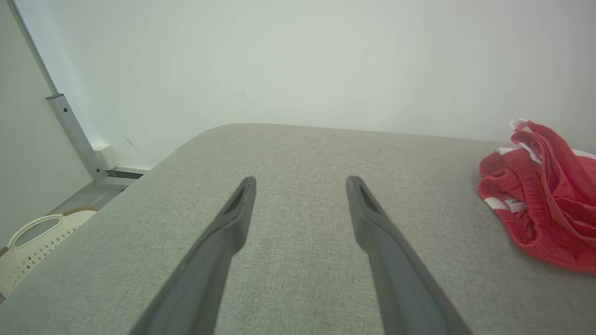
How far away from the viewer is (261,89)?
2.034 feet

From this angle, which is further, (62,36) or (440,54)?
(62,36)

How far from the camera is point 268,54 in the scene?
572 millimetres

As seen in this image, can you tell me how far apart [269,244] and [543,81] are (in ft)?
2.313

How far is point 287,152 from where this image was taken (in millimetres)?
371

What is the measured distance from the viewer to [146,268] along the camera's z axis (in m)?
0.215

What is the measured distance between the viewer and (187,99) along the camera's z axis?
67.8 centimetres

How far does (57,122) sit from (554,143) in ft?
3.751

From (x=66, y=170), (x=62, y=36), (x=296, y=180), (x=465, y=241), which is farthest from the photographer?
(x=66, y=170)

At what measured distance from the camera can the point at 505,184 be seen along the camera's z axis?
0.235 m

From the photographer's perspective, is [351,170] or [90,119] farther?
[90,119]

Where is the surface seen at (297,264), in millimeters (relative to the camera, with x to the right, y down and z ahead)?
(-1, 81, 212)

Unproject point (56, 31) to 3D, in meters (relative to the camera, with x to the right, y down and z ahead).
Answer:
(-0.732, -0.439, 0.636)

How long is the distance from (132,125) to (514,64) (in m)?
1.093

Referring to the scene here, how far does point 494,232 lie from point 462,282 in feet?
0.256

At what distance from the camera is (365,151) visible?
36.9 cm

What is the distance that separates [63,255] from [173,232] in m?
0.127

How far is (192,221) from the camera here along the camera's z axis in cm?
26.0

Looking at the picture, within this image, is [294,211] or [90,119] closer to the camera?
[294,211]

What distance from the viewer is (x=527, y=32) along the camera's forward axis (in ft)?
1.488

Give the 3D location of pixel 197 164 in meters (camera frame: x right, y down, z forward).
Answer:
(-0.162, -0.021, 0.364)

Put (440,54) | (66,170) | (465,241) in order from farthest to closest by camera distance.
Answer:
(66,170), (440,54), (465,241)

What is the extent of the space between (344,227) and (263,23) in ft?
1.751
